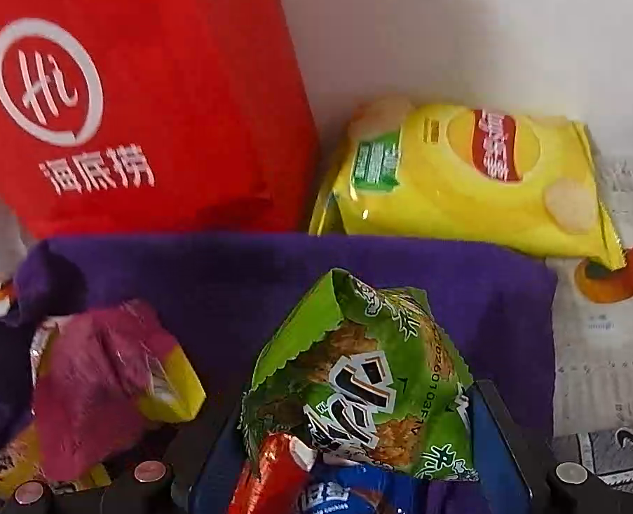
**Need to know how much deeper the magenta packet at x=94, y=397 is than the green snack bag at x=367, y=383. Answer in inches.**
2.6

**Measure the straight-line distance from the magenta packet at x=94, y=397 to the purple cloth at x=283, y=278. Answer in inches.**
4.9

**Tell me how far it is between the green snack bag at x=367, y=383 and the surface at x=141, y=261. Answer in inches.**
8.6

